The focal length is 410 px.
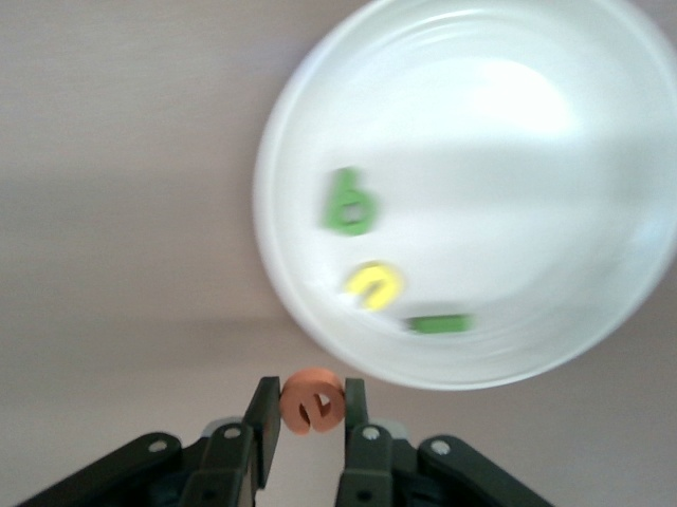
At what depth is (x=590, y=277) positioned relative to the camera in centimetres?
21.6

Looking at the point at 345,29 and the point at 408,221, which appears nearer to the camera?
the point at 345,29

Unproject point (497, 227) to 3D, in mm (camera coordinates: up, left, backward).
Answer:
(15, -83, -217)

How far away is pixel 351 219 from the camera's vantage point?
0.704ft

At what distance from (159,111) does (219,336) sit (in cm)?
12.9

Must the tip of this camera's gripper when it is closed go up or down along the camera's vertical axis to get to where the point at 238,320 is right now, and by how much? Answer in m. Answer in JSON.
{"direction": "up", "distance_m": 0.021}

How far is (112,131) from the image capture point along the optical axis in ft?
0.682

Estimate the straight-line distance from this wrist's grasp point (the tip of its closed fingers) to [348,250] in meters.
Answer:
0.086

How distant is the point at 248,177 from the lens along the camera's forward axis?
214mm

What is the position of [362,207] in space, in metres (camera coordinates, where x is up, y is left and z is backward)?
(0.024, -0.011, -0.211)

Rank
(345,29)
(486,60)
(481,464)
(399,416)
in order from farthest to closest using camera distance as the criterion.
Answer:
(399,416)
(486,60)
(345,29)
(481,464)

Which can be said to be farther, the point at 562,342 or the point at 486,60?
the point at 562,342

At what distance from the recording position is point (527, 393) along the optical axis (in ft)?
0.831

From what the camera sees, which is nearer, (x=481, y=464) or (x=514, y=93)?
(x=481, y=464)

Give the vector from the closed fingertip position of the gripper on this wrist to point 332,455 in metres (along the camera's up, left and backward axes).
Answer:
(-0.075, -0.005, -0.110)

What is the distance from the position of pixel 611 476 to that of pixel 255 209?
29.1 cm

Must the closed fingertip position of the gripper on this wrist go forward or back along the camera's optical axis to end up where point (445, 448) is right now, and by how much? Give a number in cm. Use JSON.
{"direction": "back", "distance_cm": 5.6}

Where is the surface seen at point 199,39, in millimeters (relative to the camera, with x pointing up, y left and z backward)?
(103, 67, -193)

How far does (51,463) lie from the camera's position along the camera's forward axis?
0.927 feet

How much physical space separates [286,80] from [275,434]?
0.520ft

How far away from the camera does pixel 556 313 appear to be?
0.734ft

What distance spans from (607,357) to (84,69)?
1.073 feet

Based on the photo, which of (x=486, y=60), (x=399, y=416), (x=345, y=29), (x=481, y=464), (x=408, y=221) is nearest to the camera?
(x=481, y=464)

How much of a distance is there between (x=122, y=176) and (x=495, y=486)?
0.709 ft

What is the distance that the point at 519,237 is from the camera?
218mm

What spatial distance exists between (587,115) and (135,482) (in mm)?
228

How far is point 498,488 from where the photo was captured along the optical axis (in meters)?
0.094
